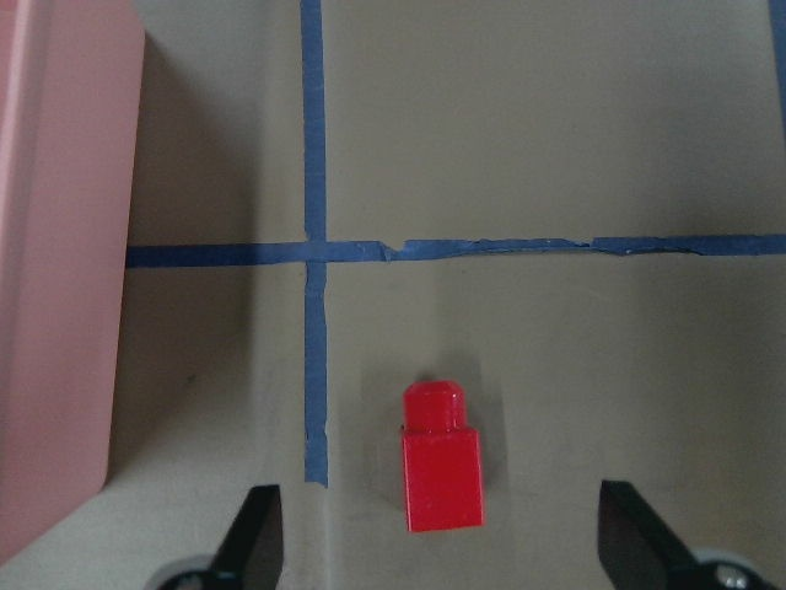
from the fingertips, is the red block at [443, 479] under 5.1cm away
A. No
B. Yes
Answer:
A
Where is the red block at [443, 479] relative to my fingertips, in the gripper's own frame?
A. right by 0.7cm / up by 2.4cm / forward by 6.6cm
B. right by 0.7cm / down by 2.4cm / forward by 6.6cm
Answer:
B
